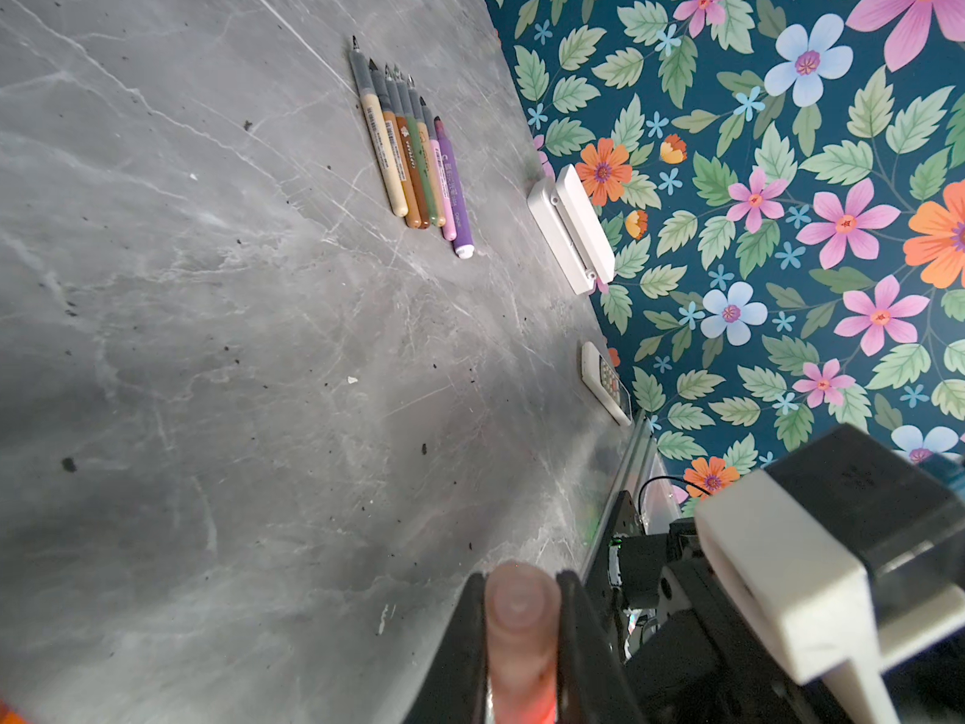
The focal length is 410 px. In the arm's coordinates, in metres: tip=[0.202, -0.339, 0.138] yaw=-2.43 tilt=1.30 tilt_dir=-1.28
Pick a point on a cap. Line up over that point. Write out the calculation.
Cap: pixel (520, 604)
Going straight down, the gripper lands at: (237, 629)
Error right in the picture ≈ -0.013 m (measured parallel to the ground, though from here the point appears right of the landing spot)
Error up in the picture ≈ -0.003 m
Picture right, in the arm's axes = (cos(yaw), sin(yaw)) = (cos(-2.43), sin(-2.43)) = (-0.757, -0.653)
Picture up, in the arm's axes = (-sin(yaw), cos(yaw)) = (0.653, -0.757)
Move = error right × picture right + error up × picture up = -0.013 × (-0.757, -0.653) + (-0.003) × (0.653, -0.757) = (0.008, 0.011) m
Target = tip + move = (0.202, -0.339) + (0.008, 0.011) = (0.210, -0.328) m
Distance to move = √(0.008² + 0.011²) = 0.014 m
Lined up before the move (within 0.02 m)? 0.014 < 0.02, so yes
